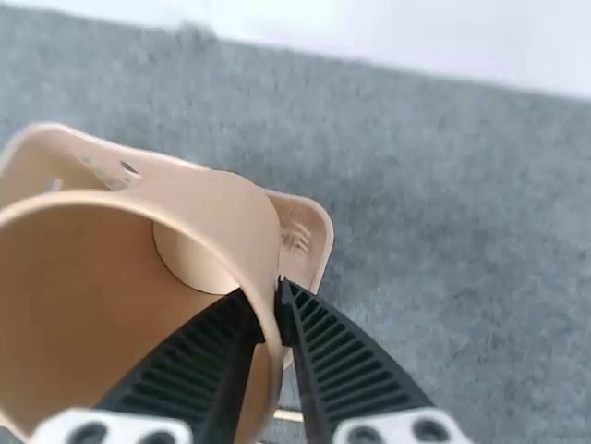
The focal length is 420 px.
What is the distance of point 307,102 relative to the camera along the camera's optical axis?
15.01 inches

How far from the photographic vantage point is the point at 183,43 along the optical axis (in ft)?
1.32

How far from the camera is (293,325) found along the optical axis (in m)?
0.12

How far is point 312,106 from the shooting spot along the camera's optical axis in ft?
1.25

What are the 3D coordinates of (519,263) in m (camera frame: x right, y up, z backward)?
(0.171, -0.032, -0.333)

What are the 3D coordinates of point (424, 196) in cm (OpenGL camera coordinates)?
(10.1, 2.2, -35.1)

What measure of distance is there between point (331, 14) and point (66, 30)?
25.9 centimetres

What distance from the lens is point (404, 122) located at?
1.231 ft

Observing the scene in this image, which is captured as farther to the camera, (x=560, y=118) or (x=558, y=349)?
(x=560, y=118)

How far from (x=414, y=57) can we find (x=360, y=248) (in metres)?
0.20

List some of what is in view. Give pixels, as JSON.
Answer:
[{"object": "paper cup", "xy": [111, 277]}]

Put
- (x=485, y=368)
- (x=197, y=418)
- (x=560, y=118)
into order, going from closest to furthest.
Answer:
(x=197, y=418), (x=485, y=368), (x=560, y=118)

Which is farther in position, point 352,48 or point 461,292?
point 352,48

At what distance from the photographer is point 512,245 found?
0.34 meters

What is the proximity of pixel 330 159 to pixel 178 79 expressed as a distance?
0.16 metres

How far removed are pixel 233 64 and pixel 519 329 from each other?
0.34 metres

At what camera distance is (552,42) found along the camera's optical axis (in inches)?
14.15

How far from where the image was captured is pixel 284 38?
40.5cm
